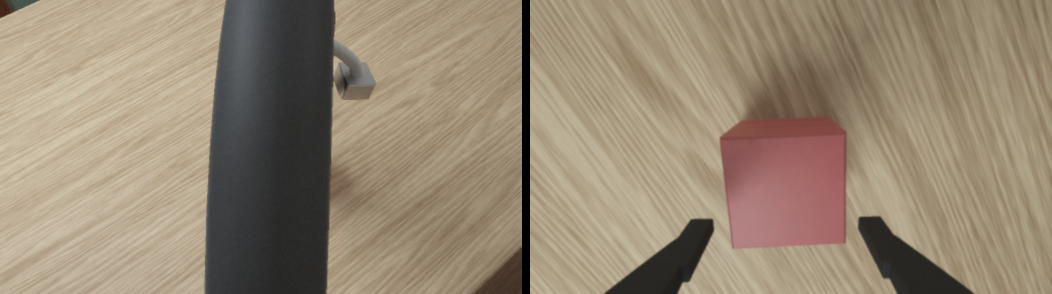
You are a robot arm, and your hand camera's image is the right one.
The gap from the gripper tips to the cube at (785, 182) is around 21 mm.
